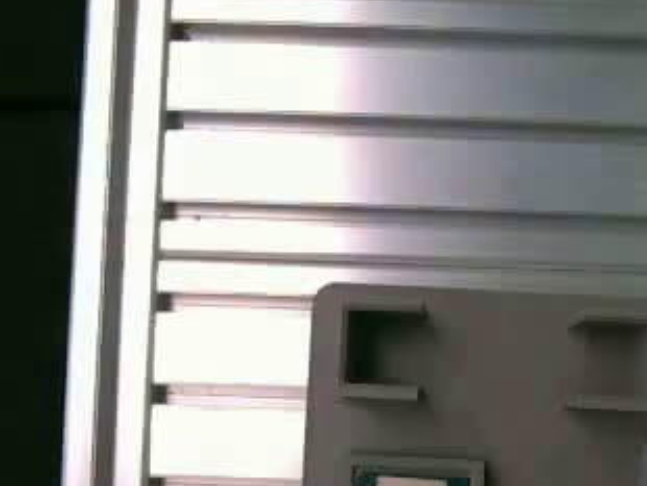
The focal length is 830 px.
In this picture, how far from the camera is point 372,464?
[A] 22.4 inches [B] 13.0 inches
[B] 13.0 inches

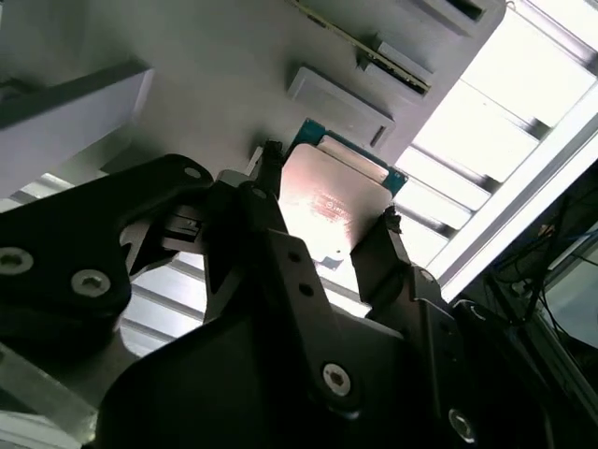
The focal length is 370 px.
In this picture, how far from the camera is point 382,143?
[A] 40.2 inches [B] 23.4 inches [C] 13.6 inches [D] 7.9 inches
[D] 7.9 inches

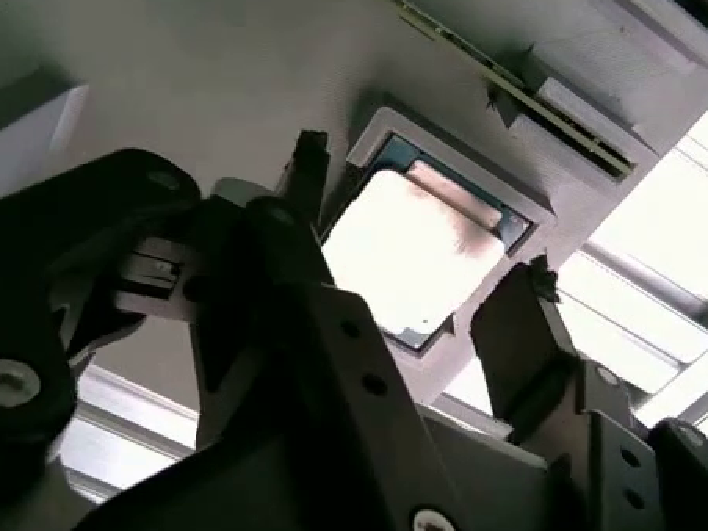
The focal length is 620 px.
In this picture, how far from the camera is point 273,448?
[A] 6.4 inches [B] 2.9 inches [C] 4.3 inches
[B] 2.9 inches

